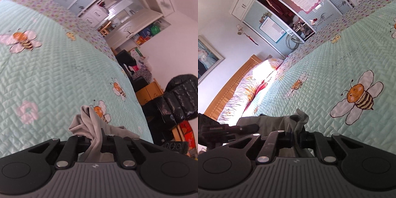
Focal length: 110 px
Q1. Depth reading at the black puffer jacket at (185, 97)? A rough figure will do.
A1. 34 inches.

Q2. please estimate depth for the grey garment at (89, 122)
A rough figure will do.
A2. 5 inches.

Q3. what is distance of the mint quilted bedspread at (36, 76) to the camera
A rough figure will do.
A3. 10 inches.

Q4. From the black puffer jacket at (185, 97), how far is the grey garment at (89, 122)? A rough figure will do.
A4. 44 inches.

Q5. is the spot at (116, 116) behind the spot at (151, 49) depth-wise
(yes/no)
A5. No.

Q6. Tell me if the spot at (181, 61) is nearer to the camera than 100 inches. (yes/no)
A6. Yes.

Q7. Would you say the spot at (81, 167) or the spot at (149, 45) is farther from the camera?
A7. The spot at (149, 45).

